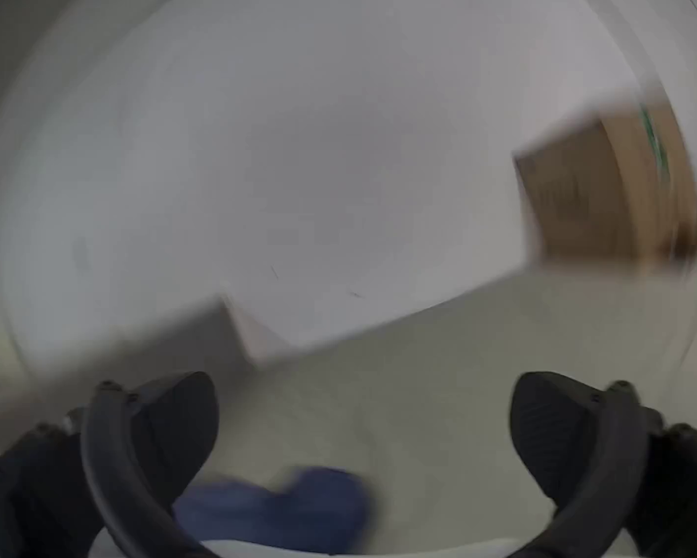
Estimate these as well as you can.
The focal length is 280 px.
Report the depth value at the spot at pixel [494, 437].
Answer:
39.3 cm
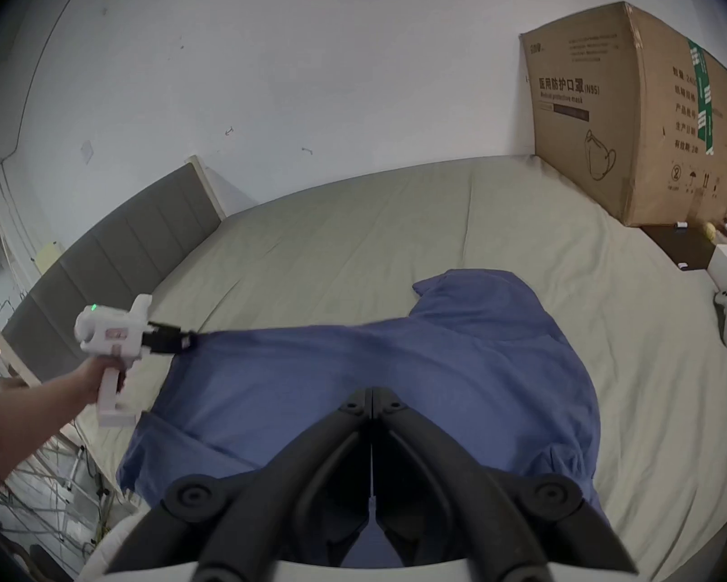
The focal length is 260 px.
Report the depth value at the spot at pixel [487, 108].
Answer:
71.6 cm
